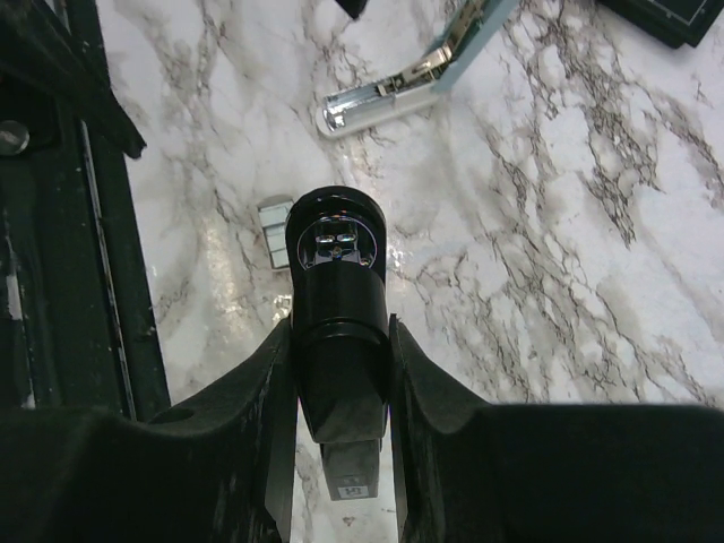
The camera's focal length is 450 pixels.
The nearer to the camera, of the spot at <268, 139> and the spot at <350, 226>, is the spot at <350, 226>.
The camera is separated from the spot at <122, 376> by 333 mm.
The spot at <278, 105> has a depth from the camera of 368 mm.
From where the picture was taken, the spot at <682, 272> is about 351 mm away.
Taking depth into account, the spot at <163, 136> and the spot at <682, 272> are 434 mm apart.
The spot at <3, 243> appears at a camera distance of 344 mm.
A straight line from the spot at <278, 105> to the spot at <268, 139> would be 31 mm long.
